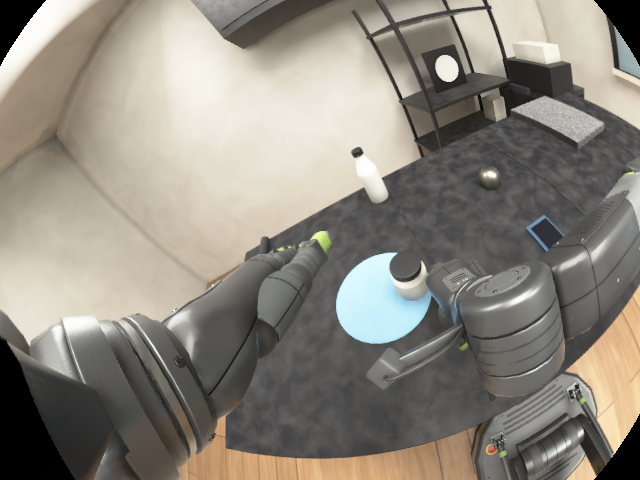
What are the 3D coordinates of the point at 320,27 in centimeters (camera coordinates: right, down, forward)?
(0.3, -145.0, 99.8)

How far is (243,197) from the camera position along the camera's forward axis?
6.072 ft

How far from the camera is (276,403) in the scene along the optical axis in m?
0.395

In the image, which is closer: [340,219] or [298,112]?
[340,219]

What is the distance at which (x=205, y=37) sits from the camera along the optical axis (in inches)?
36.14

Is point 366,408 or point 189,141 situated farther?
point 189,141

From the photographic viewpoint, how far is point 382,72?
1245 mm

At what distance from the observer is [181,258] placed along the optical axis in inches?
88.66

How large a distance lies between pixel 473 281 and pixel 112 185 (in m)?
2.716

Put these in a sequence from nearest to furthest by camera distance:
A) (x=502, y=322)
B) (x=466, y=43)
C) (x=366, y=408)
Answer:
1. (x=502, y=322)
2. (x=366, y=408)
3. (x=466, y=43)

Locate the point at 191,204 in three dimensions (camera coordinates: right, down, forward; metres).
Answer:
(-1.218, -0.337, 1.819)

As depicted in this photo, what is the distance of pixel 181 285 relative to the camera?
2.173 metres

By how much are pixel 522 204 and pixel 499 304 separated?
501 mm

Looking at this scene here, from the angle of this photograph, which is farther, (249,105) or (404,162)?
(404,162)

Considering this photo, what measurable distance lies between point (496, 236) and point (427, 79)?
63.59 inches

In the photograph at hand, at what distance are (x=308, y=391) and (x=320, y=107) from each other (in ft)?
5.426

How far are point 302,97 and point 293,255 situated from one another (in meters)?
1.579

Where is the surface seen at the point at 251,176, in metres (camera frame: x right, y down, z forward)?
(-0.575, -0.533, 1.729)

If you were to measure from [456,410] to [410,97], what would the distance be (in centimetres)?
173.1

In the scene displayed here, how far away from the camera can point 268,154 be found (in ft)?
5.322

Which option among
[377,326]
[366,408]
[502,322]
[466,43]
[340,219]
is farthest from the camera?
[466,43]

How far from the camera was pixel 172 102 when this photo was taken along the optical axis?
1.191m

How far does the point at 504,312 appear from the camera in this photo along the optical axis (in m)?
0.079
